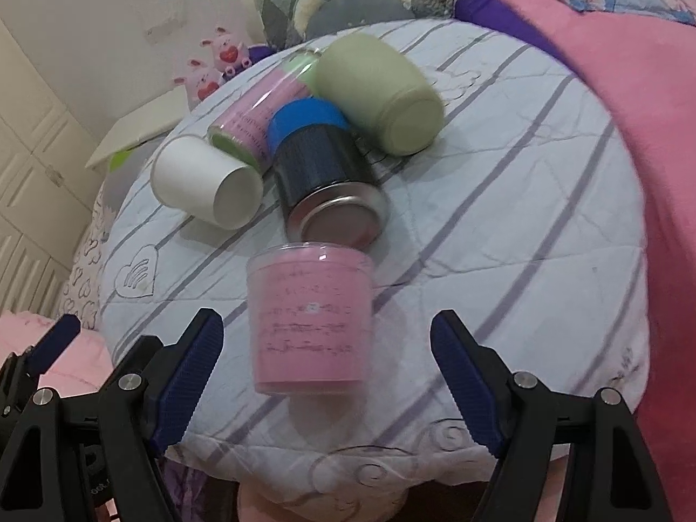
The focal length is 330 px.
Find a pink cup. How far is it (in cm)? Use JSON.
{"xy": [309, 318], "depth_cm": 14.2}
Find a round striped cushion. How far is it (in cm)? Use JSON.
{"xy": [519, 204], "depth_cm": 18.8}
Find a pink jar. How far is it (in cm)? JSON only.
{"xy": [261, 112], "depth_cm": 26.9}
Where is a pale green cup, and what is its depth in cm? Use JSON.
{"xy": [379, 96], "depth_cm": 21.9}
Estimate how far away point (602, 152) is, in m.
0.183
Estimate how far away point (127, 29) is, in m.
1.140
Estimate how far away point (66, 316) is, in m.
0.183
